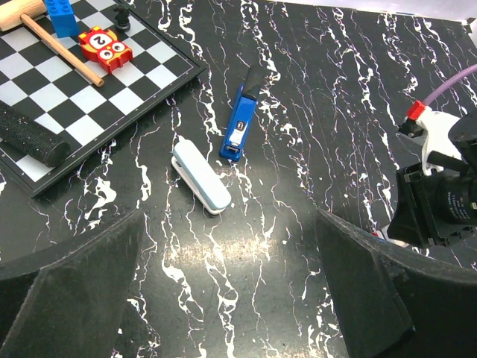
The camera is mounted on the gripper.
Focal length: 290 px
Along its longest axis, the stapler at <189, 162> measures 4.1in.
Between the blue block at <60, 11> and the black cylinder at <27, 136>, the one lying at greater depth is the blue block.
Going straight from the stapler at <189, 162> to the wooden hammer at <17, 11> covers 13.3in.
